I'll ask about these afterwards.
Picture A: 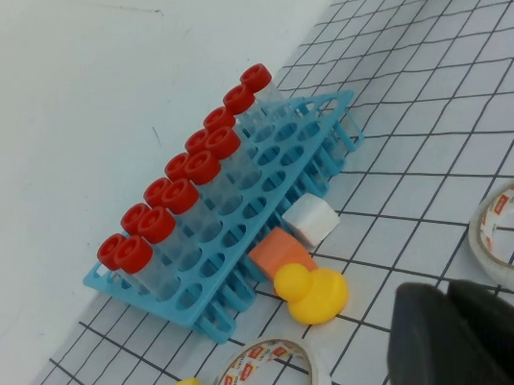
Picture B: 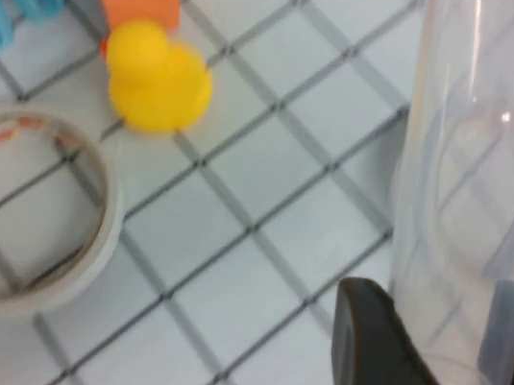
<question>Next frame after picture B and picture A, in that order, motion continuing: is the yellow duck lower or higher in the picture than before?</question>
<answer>Lower.</answer>
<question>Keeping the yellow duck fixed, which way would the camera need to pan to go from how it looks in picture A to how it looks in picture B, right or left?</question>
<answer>Right.</answer>
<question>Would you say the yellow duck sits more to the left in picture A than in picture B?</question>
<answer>No.</answer>
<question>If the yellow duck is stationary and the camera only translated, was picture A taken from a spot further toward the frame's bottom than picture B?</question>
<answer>No.</answer>
